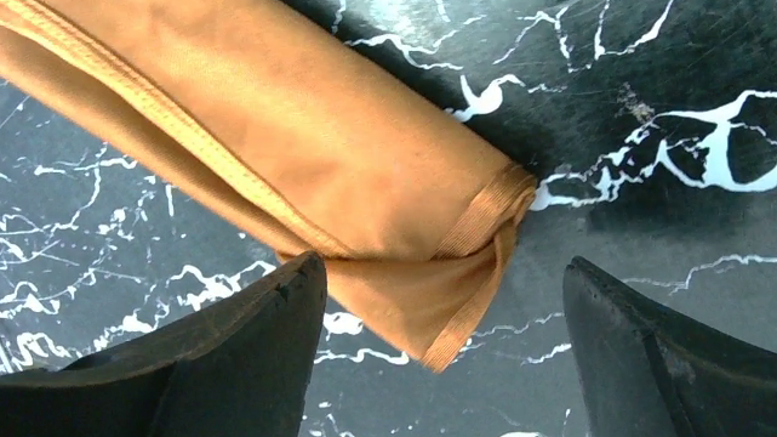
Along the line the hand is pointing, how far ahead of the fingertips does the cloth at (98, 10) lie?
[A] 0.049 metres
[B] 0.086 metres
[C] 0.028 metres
B
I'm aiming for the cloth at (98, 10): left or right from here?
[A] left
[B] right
A
